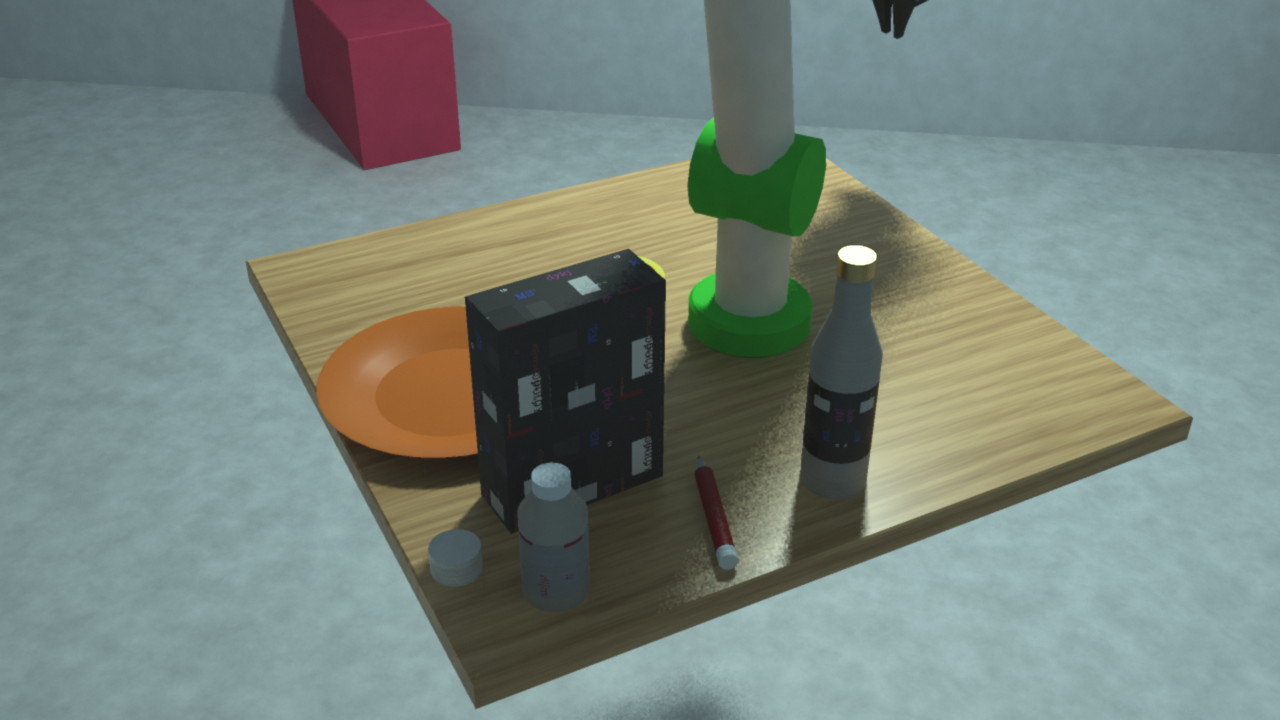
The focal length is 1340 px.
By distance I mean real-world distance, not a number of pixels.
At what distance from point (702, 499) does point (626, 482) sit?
0.232 ft

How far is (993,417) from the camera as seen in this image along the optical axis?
1.288m

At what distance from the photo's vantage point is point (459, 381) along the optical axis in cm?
132.8

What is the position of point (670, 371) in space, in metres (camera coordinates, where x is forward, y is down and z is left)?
(1.350, 0.012, -0.031)

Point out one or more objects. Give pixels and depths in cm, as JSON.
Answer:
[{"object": "cylinder", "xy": [455, 557], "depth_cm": 109.0}]

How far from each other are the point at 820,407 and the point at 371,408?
43.5cm

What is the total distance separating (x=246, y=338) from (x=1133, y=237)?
210.2cm

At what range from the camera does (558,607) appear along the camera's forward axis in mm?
1071

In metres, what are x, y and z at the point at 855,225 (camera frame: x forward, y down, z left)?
(1.601, -0.160, -0.257)

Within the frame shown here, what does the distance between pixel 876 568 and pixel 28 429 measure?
165.1 centimetres

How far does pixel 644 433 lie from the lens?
1.172 m

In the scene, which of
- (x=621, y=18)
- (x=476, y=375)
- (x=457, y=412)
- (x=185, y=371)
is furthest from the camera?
(x=621, y=18)

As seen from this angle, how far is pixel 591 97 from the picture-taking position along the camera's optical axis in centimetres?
384.6

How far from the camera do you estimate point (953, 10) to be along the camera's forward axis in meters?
3.564

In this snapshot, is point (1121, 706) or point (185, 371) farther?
point (185, 371)

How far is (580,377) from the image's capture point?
3.609ft

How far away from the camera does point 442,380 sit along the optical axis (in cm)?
132.9

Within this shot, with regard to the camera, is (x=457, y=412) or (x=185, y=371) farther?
(x=185, y=371)
